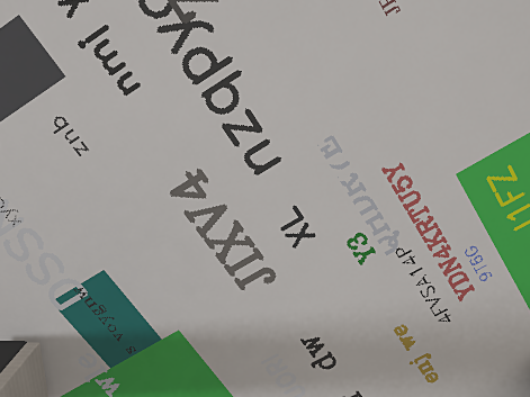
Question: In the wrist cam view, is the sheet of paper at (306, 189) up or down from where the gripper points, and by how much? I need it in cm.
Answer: 3.6 up

